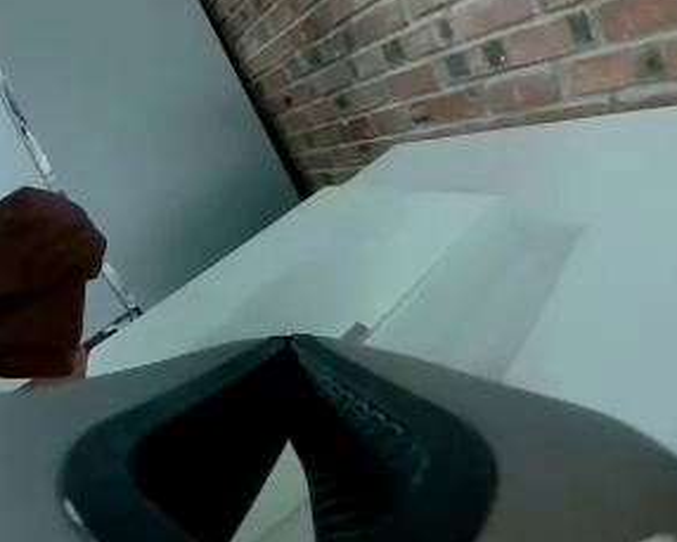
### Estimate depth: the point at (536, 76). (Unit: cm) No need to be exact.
Somewhere near 41 cm.

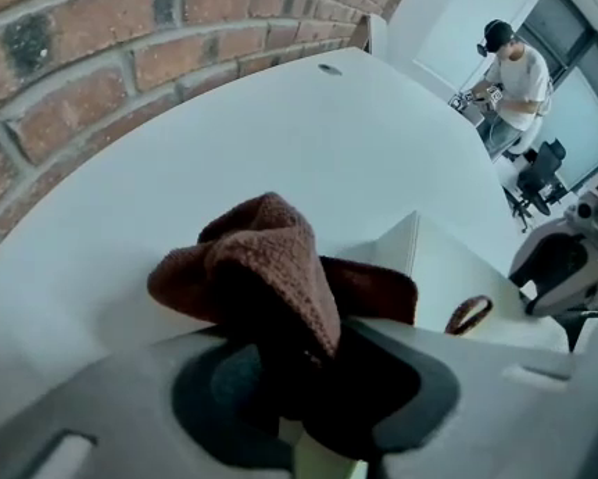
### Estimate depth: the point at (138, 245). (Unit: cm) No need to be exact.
Somewhere near 13 cm.

